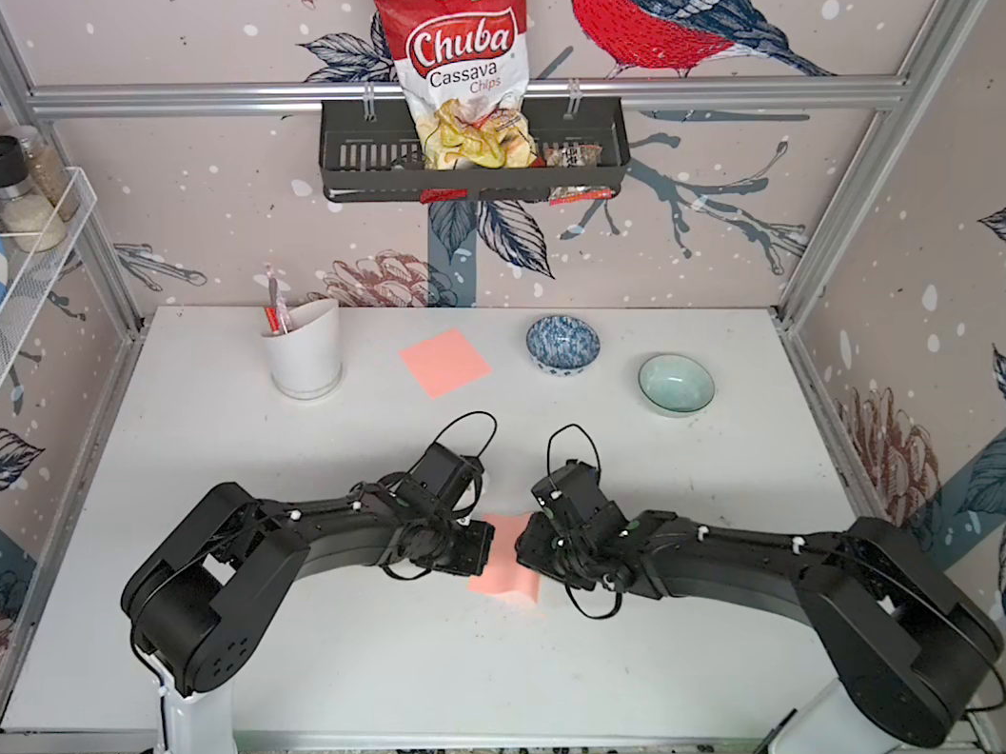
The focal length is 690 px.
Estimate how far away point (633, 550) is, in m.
0.658
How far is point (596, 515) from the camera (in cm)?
73.2
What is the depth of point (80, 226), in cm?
91.1
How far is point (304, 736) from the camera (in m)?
0.947
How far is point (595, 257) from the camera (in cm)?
122.0
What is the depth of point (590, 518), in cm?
72.9
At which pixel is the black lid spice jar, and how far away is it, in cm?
(32, 222), 84.9 cm
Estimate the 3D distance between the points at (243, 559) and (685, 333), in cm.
92.4
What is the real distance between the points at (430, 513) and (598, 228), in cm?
64.9
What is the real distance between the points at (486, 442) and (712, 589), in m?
0.330
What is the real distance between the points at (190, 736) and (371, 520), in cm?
22.9
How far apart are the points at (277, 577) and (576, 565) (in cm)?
39.4
